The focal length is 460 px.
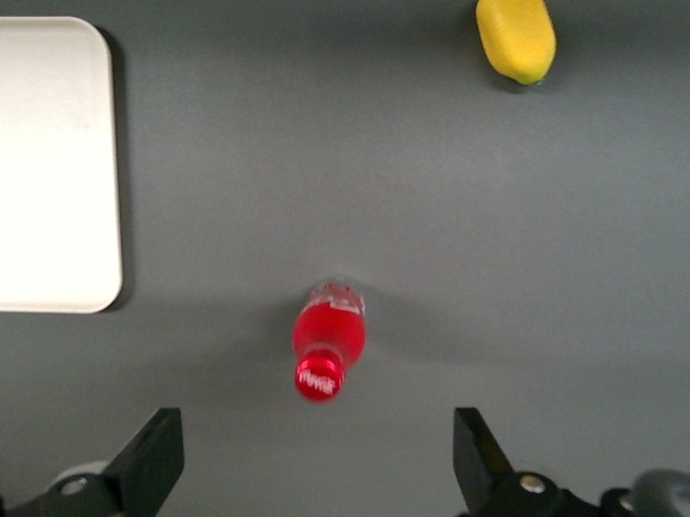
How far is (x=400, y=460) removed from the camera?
0.44m

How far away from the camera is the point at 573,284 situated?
421 millimetres

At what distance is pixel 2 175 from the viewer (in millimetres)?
421

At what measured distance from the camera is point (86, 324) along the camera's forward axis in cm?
43.5

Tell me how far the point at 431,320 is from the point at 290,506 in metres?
0.23

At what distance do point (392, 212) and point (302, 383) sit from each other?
208 mm

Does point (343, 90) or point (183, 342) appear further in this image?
point (183, 342)

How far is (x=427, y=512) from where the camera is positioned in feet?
1.47

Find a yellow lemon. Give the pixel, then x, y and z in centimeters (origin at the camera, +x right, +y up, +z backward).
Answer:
(515, 28), at (12.8, 17.3, -34.4)

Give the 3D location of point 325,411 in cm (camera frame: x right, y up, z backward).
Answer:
(-1.9, -14.6, -43.9)

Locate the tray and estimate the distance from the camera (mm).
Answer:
(32,163), 419 mm

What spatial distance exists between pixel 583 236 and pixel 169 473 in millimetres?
398

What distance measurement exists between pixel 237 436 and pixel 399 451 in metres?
0.16

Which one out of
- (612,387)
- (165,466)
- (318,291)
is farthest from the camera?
(612,387)

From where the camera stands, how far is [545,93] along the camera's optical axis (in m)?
0.40

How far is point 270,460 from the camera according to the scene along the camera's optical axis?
44.6 centimetres

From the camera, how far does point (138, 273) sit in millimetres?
428

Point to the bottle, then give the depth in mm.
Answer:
[330, 340], 282 mm

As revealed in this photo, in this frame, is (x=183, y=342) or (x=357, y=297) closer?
(x=357, y=297)

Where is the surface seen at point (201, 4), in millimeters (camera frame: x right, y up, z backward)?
(-126, 224, -401)
